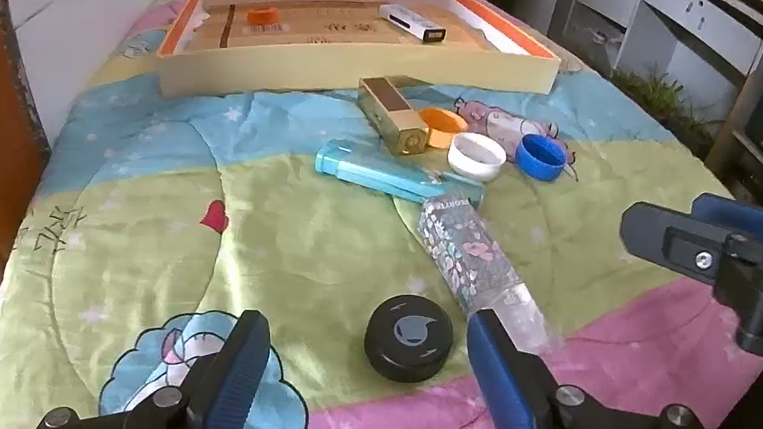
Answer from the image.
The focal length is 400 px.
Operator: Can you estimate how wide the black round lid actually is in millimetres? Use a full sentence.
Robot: The real width of the black round lid is roughly 29 mm.
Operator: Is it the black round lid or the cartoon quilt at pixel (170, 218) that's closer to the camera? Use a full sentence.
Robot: Of the black round lid and the cartoon quilt, nearest the camera position is the black round lid.
